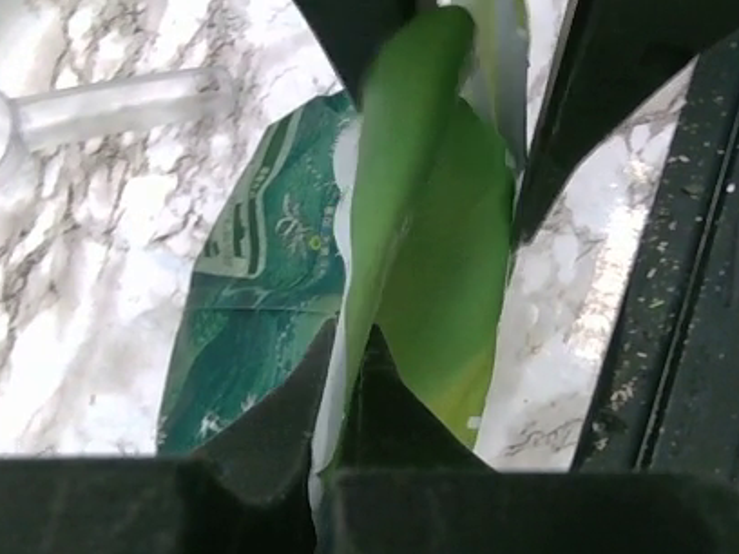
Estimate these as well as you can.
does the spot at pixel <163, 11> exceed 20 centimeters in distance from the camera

Yes

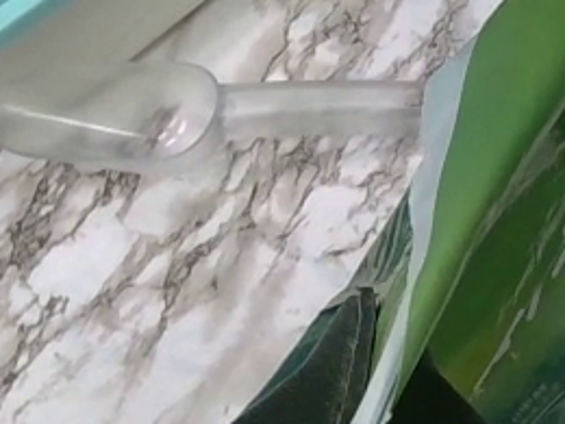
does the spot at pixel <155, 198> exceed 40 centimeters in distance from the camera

Yes

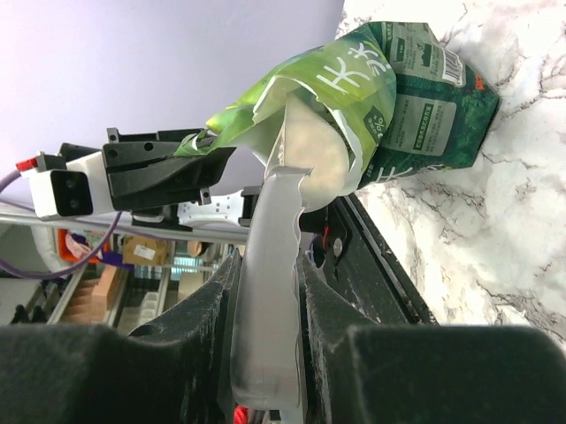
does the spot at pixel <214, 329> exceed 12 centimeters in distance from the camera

No

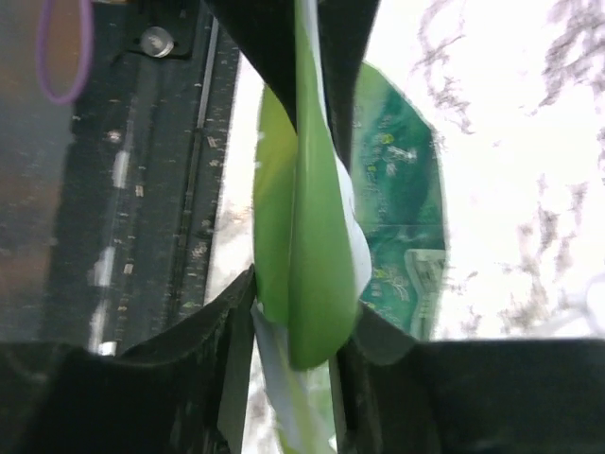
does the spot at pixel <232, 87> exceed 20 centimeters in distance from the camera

Yes

